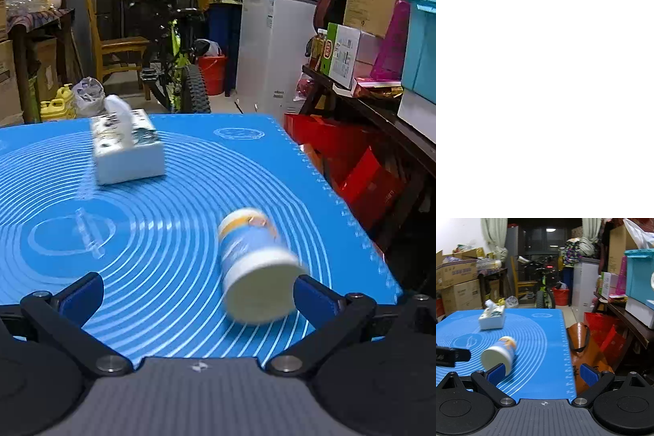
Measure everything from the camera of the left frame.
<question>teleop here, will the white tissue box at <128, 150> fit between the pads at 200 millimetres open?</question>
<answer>yes</answer>
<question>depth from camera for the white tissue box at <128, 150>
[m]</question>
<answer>0.358 metres</answer>
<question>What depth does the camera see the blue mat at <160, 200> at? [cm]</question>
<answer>35.7 centimetres</answer>
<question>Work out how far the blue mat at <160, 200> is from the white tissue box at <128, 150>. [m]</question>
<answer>0.074 metres</answer>
